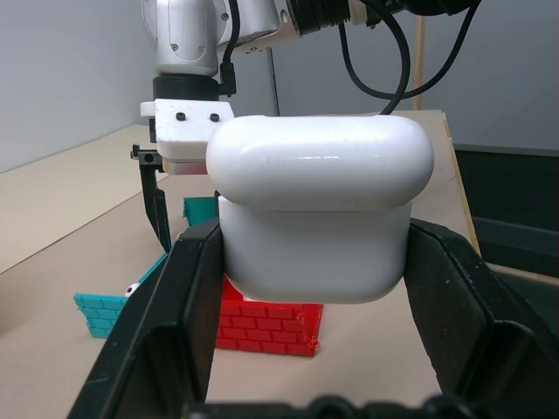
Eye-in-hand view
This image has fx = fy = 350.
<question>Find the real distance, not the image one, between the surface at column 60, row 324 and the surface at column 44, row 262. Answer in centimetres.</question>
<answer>I get 11.5 centimetres.</answer>
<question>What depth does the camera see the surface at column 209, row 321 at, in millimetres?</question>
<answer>The camera is 74 millimetres from the surface at column 209, row 321.</answer>
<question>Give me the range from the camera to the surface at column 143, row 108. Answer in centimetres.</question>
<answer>23.7 centimetres or so.</answer>
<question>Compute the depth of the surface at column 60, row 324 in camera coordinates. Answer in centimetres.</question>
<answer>Roughly 23.1 centimetres from the viewpoint.</answer>
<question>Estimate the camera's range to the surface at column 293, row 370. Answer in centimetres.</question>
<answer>Approximately 17.2 centimetres.</answer>
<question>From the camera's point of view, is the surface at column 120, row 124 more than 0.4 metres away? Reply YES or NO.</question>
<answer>YES</answer>
